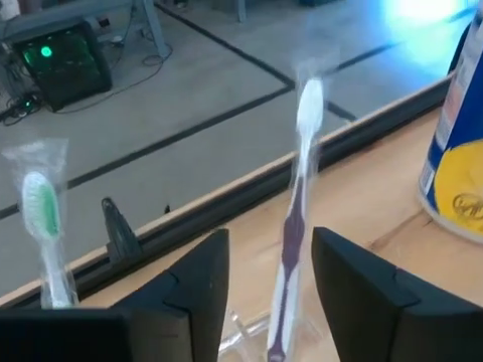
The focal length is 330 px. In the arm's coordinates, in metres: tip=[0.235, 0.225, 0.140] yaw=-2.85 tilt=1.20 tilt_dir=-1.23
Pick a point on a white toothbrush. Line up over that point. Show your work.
White toothbrush: at (301, 172)
Spot straight below the gripper: below the picture
Error right in the picture ≈ 0.017 m
Error up in the picture ≈ 0.068 m
Picture right, in the arm's axes = (cos(yaw), sin(yaw)) = (cos(-2.85), sin(-2.85)) = (-0.958, -0.287)
Picture up, in the arm's axes = (-sin(yaw), cos(yaw)) = (0.287, -0.958)
Move = error right × picture right + error up × picture up = 0.017 × (-0.958, -0.287) + 0.068 × (0.287, -0.958) = (0.003, -0.070) m
Target = tip + move = (0.235, 0.225) + (0.003, -0.070) = (0.238, 0.155) m
Length of the move = √(0.003² + (-0.070)²) = 0.070 m
Lined up to begin with (within 0.02 m)? 0.070 ≥ 0.02, so no
